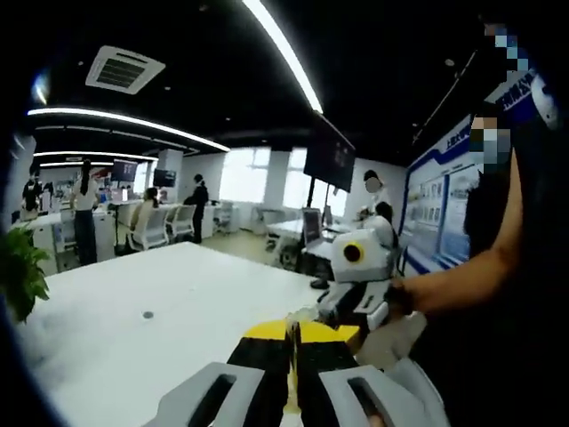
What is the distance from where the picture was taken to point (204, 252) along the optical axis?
1.051 m

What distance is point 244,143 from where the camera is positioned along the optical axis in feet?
15.142

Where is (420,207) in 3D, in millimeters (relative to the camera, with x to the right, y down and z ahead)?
(2168, -389, 2692)

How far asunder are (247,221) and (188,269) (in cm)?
405.1

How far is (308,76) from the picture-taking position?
58.95 inches

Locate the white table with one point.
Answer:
(133, 347)

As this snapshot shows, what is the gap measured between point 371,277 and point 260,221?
441.1 centimetres

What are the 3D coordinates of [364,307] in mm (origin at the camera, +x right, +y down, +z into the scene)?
(77, 84, 183)

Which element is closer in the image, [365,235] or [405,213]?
[365,235]

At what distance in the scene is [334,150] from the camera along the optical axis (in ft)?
3.365

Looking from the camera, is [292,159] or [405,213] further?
[292,159]

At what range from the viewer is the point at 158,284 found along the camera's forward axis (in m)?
0.583

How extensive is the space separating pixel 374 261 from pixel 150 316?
603 millimetres

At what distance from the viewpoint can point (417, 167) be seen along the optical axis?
9.813 ft

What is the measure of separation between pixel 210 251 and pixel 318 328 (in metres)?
1.120

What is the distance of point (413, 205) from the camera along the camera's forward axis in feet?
9.960

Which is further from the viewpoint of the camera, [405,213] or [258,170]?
[258,170]

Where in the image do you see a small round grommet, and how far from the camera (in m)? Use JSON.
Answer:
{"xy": [148, 314], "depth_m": 0.402}

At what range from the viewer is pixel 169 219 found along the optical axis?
2.434 metres
